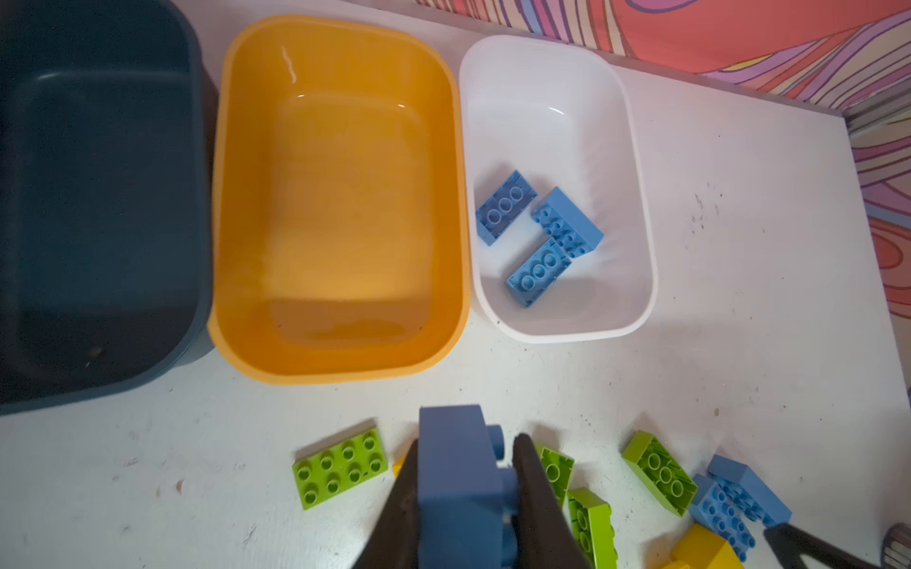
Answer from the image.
[request] I'd like to know the distance between the blue brick at x=561, y=218 and the white tub at x=545, y=107. Use cm.
[reply] 12.8 cm.
[request] Can you tell how far the yellow tub at x=339, y=216 is from the camera, in cm?
[reply] 27.7 cm.
[request] Roughly how long would you say the blue brick at x=561, y=218 is, in cm?
[reply] 6.1 cm.
[request] In this image, which is closer: the white tub at x=545, y=107 or the blue brick at x=561, y=218?
[reply] The blue brick.
